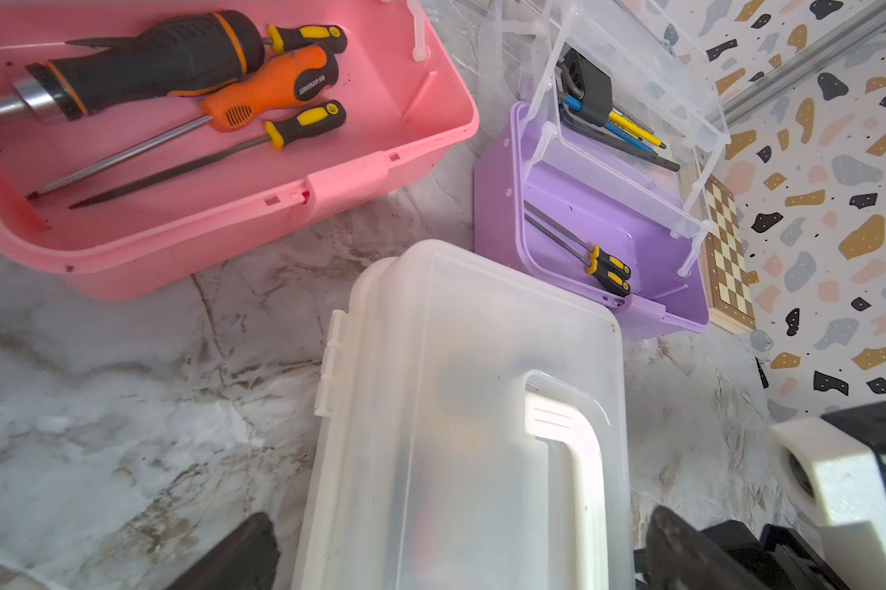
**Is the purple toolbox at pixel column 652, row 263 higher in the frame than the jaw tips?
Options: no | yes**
yes

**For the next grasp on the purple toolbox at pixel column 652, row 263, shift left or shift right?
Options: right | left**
right

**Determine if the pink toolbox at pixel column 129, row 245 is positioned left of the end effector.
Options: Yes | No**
Yes

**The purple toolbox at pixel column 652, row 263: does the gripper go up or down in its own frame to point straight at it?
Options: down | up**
down

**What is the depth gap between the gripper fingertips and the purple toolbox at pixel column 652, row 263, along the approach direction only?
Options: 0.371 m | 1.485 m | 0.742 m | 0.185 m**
0.371 m

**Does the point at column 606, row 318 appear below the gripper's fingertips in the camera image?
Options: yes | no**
no

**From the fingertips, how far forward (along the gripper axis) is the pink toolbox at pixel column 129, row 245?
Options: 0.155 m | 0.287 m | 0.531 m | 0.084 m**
0.084 m

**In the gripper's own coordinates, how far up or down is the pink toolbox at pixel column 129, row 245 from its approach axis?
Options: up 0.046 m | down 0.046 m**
up 0.046 m

